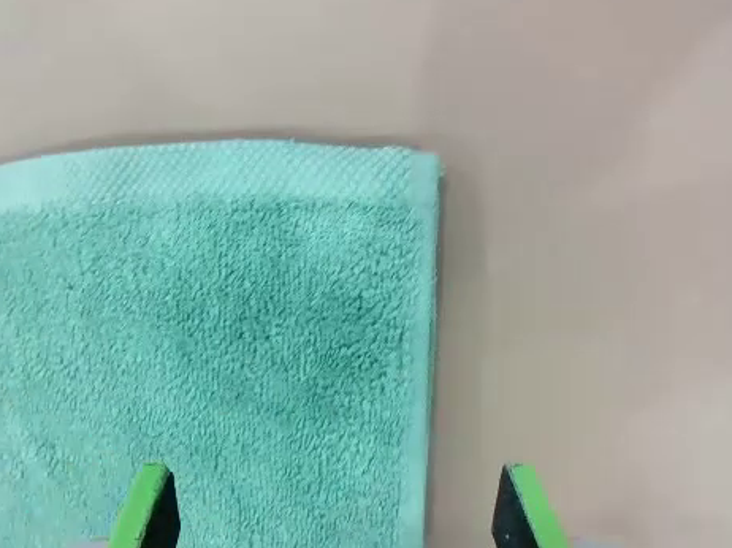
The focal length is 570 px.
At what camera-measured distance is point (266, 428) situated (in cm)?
17.4

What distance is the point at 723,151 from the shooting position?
15.3 centimetres

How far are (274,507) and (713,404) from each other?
0.501ft

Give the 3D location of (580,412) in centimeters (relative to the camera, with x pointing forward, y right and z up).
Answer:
(17.0, 6.9, -4.3)

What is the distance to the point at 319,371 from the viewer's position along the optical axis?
0.168 m

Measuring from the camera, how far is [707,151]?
0.154 metres

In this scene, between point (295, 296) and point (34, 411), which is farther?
point (34, 411)

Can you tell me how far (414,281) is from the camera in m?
0.161

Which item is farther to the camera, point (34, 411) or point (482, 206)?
point (34, 411)

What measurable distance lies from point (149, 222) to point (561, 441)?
148mm

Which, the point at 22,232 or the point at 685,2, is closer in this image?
the point at 685,2

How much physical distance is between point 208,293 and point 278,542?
0.087 m

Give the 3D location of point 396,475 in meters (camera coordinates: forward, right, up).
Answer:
(0.168, 0.010, -0.062)

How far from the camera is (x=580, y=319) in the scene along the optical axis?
0.166 meters

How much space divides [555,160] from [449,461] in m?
0.099

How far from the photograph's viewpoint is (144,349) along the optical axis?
176mm

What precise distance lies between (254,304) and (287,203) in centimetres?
3.1

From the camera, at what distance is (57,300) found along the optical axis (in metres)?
0.178

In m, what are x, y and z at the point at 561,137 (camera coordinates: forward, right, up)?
(0.158, 0.057, 0.040)

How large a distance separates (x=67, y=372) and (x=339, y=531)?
11.0cm

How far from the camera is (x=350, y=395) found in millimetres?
170
